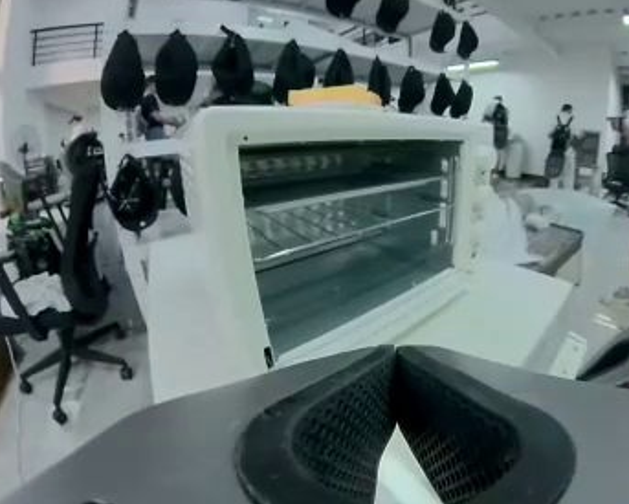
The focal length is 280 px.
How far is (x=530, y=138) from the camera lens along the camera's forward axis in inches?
137.64

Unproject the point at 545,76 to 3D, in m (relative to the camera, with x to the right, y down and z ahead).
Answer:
(3.622, -2.835, 2.887)

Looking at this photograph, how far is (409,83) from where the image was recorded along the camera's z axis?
123.3 cm

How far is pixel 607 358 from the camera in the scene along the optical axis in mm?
202

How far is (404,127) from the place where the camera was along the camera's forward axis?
0.273 m

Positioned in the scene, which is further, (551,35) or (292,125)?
(551,35)

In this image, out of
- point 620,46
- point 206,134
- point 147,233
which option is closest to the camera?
point 206,134

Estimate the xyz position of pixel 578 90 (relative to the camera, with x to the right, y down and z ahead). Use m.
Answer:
(4.010, -2.475, 2.578)

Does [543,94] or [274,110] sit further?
[543,94]

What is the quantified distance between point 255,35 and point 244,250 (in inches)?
42.32

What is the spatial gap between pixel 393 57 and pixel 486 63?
4.203 metres

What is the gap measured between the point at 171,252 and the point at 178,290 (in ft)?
0.717

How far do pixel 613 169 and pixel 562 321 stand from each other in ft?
16.052

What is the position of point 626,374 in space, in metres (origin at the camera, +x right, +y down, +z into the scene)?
(0.287, 0.140, 0.156)

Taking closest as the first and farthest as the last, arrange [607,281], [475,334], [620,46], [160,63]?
[475,334]
[160,63]
[607,281]
[620,46]

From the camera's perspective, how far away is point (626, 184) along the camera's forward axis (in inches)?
97.90

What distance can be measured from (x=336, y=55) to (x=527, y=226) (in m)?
1.143

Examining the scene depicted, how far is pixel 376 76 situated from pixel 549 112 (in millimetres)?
4235

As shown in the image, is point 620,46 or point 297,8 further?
point 620,46

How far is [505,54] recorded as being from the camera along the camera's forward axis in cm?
323.8

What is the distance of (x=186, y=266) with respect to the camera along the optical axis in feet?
2.043

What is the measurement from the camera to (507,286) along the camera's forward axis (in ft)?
1.325

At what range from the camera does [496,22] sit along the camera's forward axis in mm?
2835
